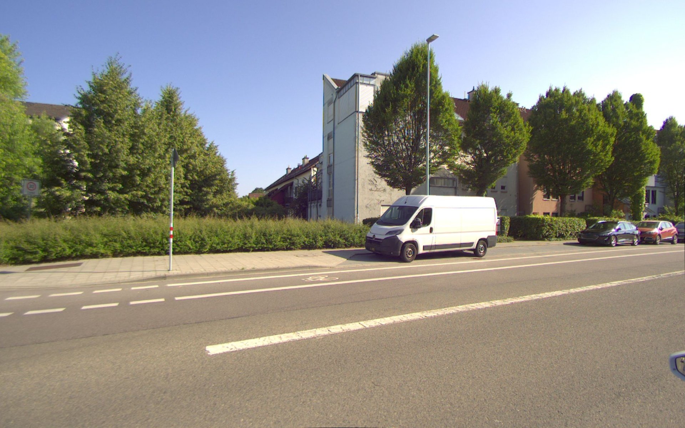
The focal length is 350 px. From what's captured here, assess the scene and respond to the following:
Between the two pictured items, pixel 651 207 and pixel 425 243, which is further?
pixel 651 207

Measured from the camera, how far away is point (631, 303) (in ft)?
19.6

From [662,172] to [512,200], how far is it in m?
16.0

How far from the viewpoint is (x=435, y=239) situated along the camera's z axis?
44.8 ft

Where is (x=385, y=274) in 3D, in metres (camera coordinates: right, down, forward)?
(1.05, 1.46, 9.21)

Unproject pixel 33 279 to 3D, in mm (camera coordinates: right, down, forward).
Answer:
(-7575, 1469, 8546)

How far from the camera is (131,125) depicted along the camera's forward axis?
1743cm

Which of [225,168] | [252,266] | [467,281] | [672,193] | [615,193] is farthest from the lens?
[225,168]

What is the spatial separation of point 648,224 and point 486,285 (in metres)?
23.5

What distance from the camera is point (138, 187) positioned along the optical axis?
16.6 m

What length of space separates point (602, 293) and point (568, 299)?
3.59ft

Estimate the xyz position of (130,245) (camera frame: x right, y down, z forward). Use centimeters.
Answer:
(-737, 95, 1204)

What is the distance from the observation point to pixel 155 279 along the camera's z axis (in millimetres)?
8602

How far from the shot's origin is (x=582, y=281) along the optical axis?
8083 millimetres

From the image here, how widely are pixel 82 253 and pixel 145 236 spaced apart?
188cm

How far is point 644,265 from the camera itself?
35.2 ft

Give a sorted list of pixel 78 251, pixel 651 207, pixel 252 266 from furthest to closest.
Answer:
pixel 651 207 > pixel 78 251 > pixel 252 266

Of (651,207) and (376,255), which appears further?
(651,207)

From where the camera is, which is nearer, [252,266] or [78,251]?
[252,266]

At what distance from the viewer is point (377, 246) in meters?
12.9

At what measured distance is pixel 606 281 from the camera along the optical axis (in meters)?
8.00

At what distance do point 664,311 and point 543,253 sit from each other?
9.92 meters

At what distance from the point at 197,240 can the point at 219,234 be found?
2.62 ft
